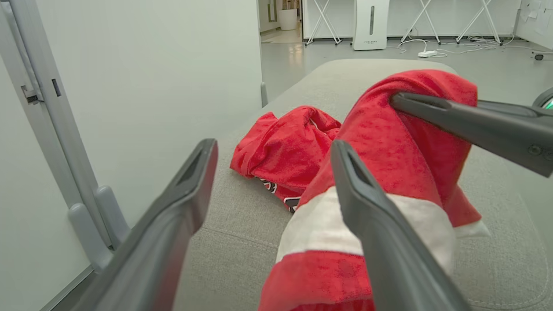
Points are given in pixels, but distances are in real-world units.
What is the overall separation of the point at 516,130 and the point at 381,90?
64 mm

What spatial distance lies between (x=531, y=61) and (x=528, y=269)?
2884 mm

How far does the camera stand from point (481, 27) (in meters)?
2.979

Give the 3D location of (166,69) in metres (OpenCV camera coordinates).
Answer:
(-0.311, -0.243, 0.780)

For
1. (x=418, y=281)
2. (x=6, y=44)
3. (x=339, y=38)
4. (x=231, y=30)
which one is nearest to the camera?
(x=418, y=281)

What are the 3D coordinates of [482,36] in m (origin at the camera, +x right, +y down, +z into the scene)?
(2.250, -1.291, 3.029)

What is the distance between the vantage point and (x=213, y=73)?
0.988 metres

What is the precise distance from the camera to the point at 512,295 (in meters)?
0.282

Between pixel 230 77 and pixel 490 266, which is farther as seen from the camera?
pixel 230 77

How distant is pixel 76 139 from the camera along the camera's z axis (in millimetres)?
573

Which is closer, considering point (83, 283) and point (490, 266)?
point (490, 266)

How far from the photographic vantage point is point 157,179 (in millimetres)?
807

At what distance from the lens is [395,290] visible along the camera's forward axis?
0.062 metres

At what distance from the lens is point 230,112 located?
1.142 m

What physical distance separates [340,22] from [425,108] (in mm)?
3960

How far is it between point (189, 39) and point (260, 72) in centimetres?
53.8

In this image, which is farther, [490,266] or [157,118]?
[157,118]

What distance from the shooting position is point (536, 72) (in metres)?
2.080

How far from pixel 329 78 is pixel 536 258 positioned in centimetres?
67.8

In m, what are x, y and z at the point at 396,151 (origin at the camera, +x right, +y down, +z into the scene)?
(0.063, -0.002, 0.152)

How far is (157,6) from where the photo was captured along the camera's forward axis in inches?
28.07

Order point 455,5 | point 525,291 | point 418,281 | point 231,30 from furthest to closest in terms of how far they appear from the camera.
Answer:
point 455,5 > point 231,30 > point 525,291 > point 418,281

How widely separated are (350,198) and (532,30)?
3.527 m
